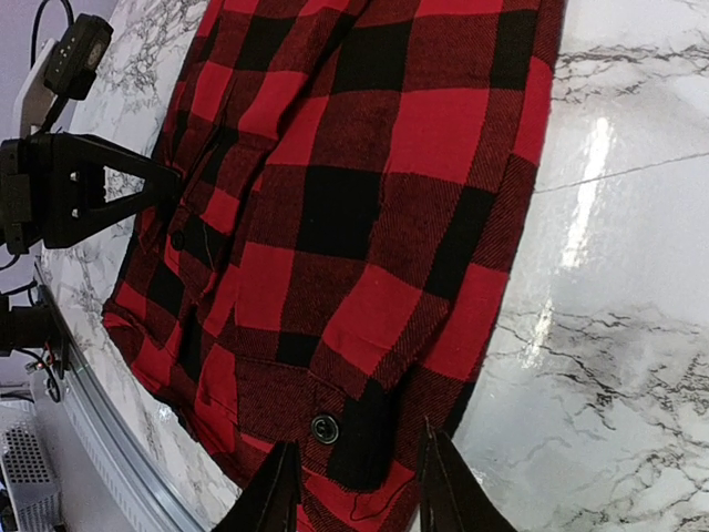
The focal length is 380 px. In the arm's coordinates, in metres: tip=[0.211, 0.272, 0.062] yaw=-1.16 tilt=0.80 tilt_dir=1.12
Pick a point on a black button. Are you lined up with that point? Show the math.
Black button: at (326, 431)
Spot straight below the gripper: (411, 420)
Offset right in the picture ≈ -0.028 m
Offset up in the picture ≈ -0.005 m
Picture right, in the arm's axes = (cos(yaw), sin(yaw)) = (cos(-1.16), sin(-1.16)) = (0.399, -0.917)
Picture up, in the arm's axes = (-sin(yaw), cos(yaw)) = (0.917, 0.399)
Move = offset right × picture right + offset up × picture up = -0.028 × (0.399, -0.917) + (-0.005) × (0.917, 0.399) = (-0.016, 0.024) m
Target = tip + move = (0.211, 0.272) + (-0.016, 0.024) = (0.195, 0.296) m
Length of the move = √((-0.016)² + 0.024²) = 0.029 m
Lined up (within 0.02 m)? 0.029 ≥ 0.02, so no
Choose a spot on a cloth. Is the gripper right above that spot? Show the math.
Cloth: at (352, 141)
Spot straight below the gripper: (411, 420)
Offset right in the picture ≈ -0.022 m
Offset up in the picture ≈ 0.109 m
Picture right, in the arm's axes = (cos(yaw), sin(yaw)) = (cos(-1.16), sin(-1.16)) = (0.399, -0.917)
Picture up, in the arm's axes = (-sin(yaw), cos(yaw)) = (0.917, 0.399)
Move = offset right × picture right + offset up × picture up = -0.022 × (0.399, -0.917) + 0.109 × (0.917, 0.399) = (0.091, 0.064) m
Target = tip + move = (0.211, 0.272) + (0.091, 0.064) = (0.302, 0.336) m
Length of the move = √(0.091² + 0.064²) = 0.111 m
Lined up (within 0.02 m)? 0.111 ≥ 0.02, so no
